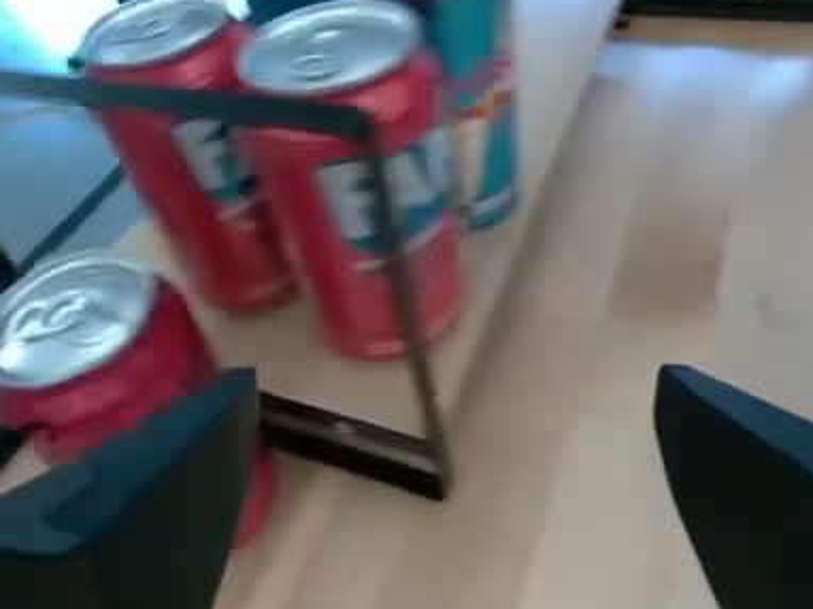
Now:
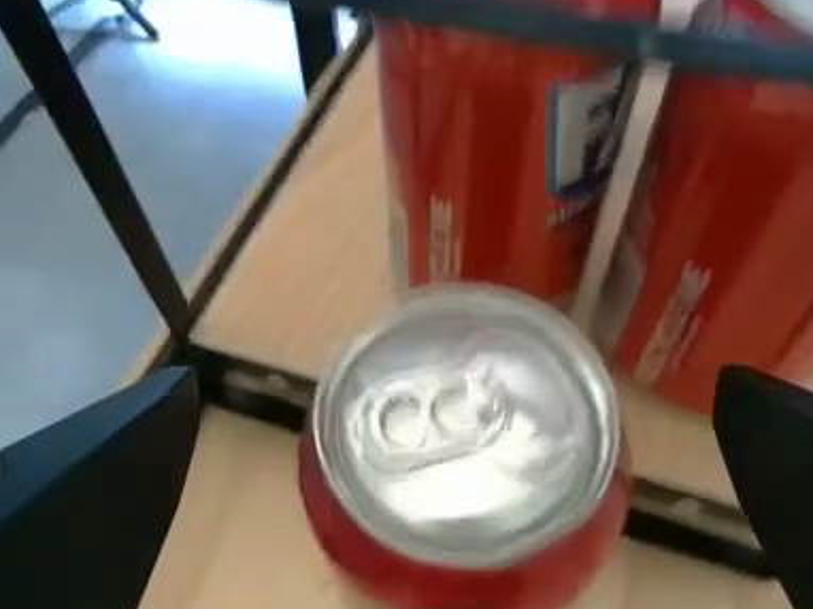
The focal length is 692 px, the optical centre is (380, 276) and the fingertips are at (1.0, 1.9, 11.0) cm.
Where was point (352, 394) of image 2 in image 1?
[14, 311]
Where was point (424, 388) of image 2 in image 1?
[48, 303]
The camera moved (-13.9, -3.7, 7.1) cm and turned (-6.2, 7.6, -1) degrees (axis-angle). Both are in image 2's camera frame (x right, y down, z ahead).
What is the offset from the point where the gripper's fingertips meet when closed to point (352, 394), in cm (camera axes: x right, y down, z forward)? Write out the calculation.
Match in image 1: (14, 311)
Lens distortion: small
With the camera's turn undone = (14, 311) rotated by (6.2, -7.6, 1) degrees = (-114, 228)
Shift in x = -114 − 352 = -466 px
Pixels from centre = -114 − 380 = -494 px
Depth = (focal length × move right − pixels from centre × move ahead) / shift = (692 × (-13.9) − (-494) × 7.1) / (-466) = (-9618.8 − (-3507.4)) / (-466) = -6111.4 / (-466) = 13.1 cm
Right of the camera = (x − centre x) × depth / focal length = (352 − 380) × 13.1 / 692 = -0.5 cm
Down from the camera = (y − centre y) × depth / focal length = (394 − 276) × 13.1 / 692 = 2.2 cm
From the fingertips = (right, down, depth) − fingertips = (-0.5, 2.2, 13.1) − (1.0, 1.9, 11.0) = (-1.5, 0.3, 2.1) cm
Between the fingers? no
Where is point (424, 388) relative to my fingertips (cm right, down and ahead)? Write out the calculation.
Match in image 1: (48, 303)
Lens distortion: small
With the camera's turn undone = (48, 303) rotated by (6.2, -7.6, 1) degrees = (-74, 220)
Shift in x = -74 − 424 = -498 px
Pixels from centre = -74 − 380 = -454 px
Depth = (focal length × move right − pixels from centre × move ahead) / shift = (692 × (-13.9) − (-454) × 7.1) / (-498) = (-9618.8 − (-3223.4)) / (-498) = -6395.4 / (-498) = 12.8 cm
Right of the camera = (x − centre x) × depth / focal length = (424 − 380) × 12.8 / 692 = 0.8 cm
Down from the camera = (y − centre y) × depth / focal length = (388 − 276) × 12.8 / 692 = 2.1 cm
From the fingertips = (right, down, depth) − fingertips = (0.8, 2.1, 12.8) − (1.0, 1.9, 11.0) = (-0.2, 0.2, 1.8) cm
Between the fingers? no
